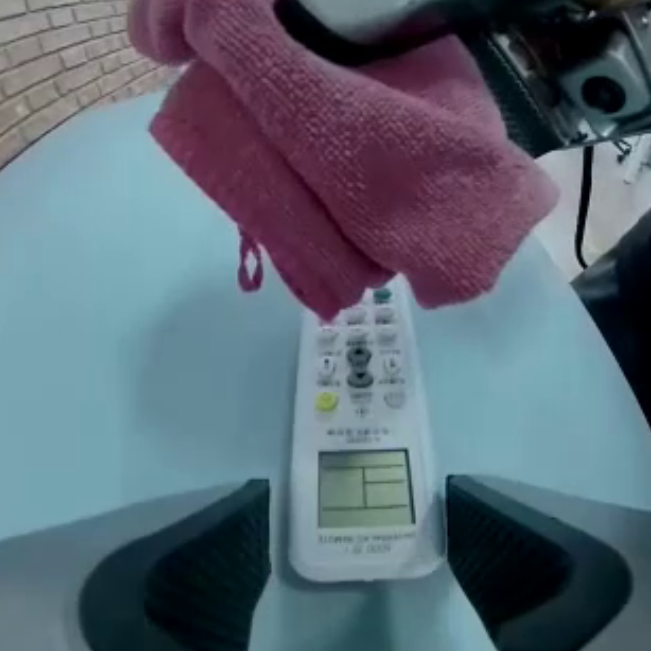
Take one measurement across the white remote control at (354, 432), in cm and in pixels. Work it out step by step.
Real span ≈ 5.0 cm
Edges: (291, 432), (429, 432)
Span in the image = 429 − 291 = 138 px
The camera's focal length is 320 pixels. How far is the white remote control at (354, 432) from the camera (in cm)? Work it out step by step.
Distance from the camera = focal length × real span ÷ span in the image = 320 × 5.0 ÷ 138 = 11.6 cm
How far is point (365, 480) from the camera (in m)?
0.10
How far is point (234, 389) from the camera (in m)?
0.14
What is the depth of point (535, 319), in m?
0.16
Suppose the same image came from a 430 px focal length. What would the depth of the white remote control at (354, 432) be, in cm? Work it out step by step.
Distance from the camera = focal length × real span ÷ span in the image = 430 × 5.0 ÷ 138 = 15.6 cm
